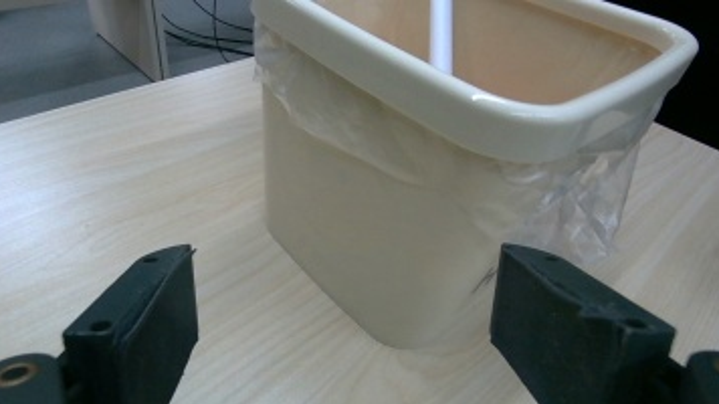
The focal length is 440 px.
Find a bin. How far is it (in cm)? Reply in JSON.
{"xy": [459, 156], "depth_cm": 14.7}
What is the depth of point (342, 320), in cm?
25.2
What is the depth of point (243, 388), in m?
0.217
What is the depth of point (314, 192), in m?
0.224
